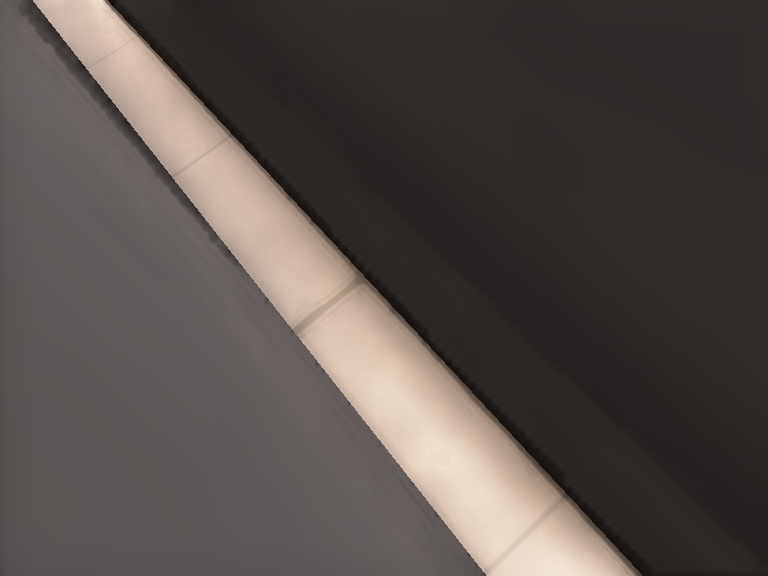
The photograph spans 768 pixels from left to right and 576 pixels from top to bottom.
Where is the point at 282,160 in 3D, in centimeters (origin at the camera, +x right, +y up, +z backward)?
(-10.3, 12.9, -52.5)

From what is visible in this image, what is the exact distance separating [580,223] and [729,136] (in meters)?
0.062

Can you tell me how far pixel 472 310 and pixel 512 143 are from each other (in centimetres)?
17.1

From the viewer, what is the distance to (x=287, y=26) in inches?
10.13

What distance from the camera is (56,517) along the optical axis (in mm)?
25

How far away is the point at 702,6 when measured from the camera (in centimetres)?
8.8

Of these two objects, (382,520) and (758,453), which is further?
(758,453)

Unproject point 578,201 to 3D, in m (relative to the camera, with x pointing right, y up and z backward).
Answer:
(0.058, 0.026, -0.154)

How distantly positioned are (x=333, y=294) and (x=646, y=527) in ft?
1.215

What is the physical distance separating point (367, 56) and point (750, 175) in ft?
0.485

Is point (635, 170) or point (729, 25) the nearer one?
point (729, 25)

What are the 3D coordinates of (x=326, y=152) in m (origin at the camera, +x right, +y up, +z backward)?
(-0.040, 0.094, -0.359)

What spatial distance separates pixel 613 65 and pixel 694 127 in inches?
0.84

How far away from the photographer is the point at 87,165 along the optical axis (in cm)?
11.5

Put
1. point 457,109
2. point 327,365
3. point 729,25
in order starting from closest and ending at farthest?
point 729,25 → point 457,109 → point 327,365

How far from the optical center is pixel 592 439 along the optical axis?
0.972 feet

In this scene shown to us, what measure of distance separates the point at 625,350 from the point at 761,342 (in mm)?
63

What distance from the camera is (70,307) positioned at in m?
0.047

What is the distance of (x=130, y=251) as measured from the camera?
0.291ft

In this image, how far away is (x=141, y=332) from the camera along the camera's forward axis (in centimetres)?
6.0

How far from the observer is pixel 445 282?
0.330 meters

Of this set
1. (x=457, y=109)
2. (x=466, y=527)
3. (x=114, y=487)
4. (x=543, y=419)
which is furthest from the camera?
(x=466, y=527)

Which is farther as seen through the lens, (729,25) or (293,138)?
(293,138)
